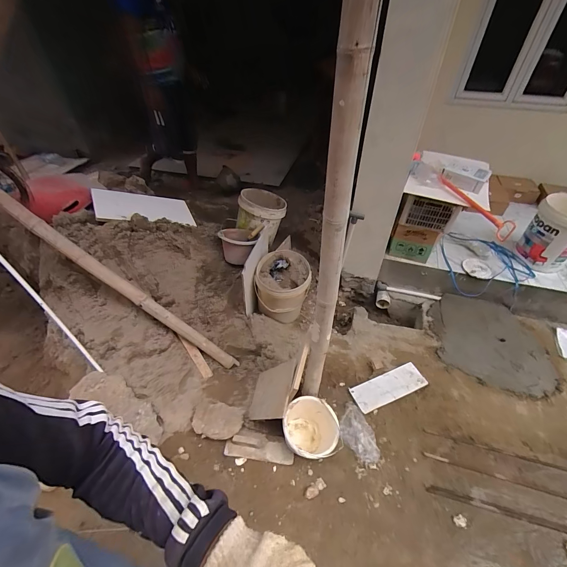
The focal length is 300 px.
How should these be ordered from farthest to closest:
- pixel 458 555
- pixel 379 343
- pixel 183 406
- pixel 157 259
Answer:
pixel 379 343, pixel 157 259, pixel 183 406, pixel 458 555

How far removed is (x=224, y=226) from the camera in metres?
2.106

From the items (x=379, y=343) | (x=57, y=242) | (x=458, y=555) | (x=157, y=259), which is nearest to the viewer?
(x=458, y=555)

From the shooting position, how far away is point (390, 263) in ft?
7.068

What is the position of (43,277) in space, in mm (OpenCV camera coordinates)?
(-1435, -34, 1799)

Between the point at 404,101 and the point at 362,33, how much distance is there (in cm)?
94.2

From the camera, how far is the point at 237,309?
1.856 m

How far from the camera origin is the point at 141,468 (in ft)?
1.123

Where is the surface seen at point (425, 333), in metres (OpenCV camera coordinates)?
(0.907, 0.317, 1.917)

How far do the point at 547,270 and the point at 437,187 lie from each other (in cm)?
98.2

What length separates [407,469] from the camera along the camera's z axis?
1.375 metres

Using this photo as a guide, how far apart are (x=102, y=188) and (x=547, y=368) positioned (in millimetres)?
2856

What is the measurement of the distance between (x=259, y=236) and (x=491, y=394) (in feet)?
5.169

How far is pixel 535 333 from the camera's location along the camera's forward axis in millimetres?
1949

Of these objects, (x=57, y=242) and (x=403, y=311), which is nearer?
(x=57, y=242)

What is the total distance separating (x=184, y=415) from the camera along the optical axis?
1.511 meters

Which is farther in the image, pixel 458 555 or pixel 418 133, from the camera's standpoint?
pixel 418 133

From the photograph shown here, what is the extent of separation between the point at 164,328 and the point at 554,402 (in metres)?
2.131

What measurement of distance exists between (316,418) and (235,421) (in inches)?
15.34

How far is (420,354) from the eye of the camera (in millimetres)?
1832

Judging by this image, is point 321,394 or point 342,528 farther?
point 321,394

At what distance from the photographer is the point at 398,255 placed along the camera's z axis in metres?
2.115

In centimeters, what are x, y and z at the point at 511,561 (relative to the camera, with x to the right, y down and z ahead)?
(85.4, 104.0, 112.3)
